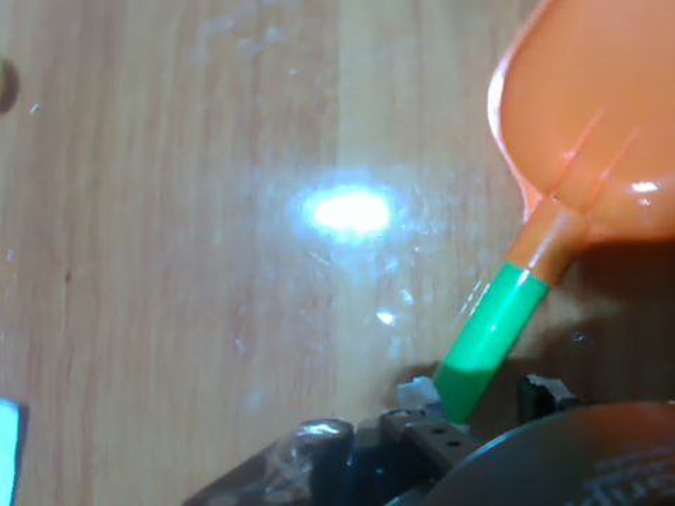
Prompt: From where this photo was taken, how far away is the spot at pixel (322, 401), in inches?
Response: Somewhere near 10.9 inches.

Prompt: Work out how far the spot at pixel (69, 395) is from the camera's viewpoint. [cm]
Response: I'd estimate 29.6 centimeters.

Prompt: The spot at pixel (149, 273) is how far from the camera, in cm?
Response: About 28.9 centimeters.

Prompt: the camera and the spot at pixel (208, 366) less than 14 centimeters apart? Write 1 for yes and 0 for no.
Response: 0

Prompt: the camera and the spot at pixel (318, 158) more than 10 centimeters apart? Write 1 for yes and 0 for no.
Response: 1

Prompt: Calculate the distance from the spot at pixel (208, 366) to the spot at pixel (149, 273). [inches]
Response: Approximately 1.9 inches.

